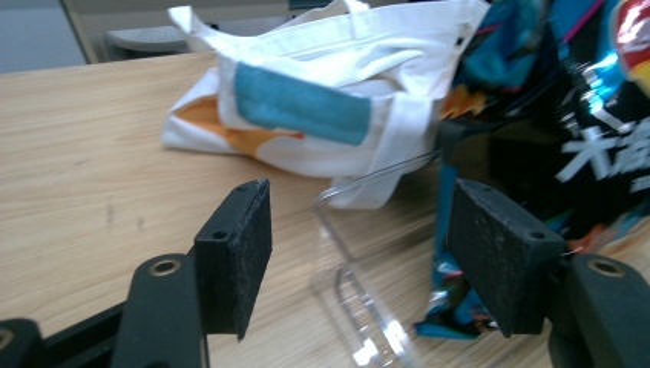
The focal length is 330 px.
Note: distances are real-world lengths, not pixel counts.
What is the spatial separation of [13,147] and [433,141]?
36.6 centimetres

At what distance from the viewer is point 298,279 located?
8.96 inches

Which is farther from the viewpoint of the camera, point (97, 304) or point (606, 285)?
point (97, 304)

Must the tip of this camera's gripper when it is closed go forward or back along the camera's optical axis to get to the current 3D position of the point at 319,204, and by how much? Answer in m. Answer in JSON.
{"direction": "forward", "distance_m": 0.061}

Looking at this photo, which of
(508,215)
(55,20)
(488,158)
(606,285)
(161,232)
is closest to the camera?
(606,285)

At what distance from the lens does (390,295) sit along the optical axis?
224 mm

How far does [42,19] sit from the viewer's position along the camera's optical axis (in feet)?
3.401

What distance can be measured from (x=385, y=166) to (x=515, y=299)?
0.134m

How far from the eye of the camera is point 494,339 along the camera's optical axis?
0.669 feet

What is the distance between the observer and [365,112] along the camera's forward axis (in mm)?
199

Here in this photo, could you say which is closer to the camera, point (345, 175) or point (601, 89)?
point (601, 89)

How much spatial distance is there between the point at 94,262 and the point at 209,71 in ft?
0.627

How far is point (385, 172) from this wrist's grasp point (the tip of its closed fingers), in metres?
0.092

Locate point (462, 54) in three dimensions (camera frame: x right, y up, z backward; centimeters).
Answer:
(7.1, 6.7, -17.1)

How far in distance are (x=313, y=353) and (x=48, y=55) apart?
1389mm

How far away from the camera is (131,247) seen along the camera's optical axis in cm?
23.5

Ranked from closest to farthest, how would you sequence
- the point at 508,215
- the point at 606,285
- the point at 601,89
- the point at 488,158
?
the point at 606,285, the point at 508,215, the point at 601,89, the point at 488,158

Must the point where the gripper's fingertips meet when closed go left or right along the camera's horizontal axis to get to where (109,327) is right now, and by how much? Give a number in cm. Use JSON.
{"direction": "left", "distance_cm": 5.0}

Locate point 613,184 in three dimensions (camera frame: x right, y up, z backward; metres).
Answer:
(0.120, 0.000, -0.137)

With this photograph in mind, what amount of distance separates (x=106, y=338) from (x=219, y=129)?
0.862ft

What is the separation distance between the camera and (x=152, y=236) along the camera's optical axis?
9.57 inches

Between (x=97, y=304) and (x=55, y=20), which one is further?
(x=55, y=20)

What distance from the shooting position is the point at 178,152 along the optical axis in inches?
12.37

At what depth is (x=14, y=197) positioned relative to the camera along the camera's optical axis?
261 mm

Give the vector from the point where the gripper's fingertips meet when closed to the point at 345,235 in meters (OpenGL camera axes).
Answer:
(0.006, -0.032, -0.145)

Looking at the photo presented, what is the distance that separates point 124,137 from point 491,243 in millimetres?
346

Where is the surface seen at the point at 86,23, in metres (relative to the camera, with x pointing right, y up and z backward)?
(-0.841, 0.565, -1.161)
